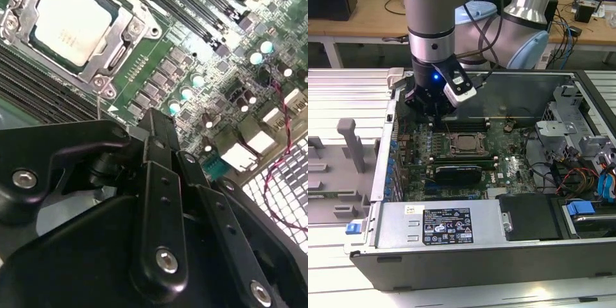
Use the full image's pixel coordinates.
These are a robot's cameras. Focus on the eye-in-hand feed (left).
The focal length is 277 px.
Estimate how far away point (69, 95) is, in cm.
21.7
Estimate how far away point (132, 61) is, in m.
0.202
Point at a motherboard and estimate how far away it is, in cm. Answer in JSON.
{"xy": [209, 63], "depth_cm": 20.0}
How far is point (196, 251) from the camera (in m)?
0.079
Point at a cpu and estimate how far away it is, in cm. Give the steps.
Position in the image: (70, 26)
Edge pixels: (40, 3), (98, 41)
Apparent size = √((98 - 40)² + (41 - 3)²) = 69 px
Physical size ≈ 4.3 cm
Distance from the camera = focal length × physical size / apparent size = 277 × 4.3 / 69 = 17.3 cm
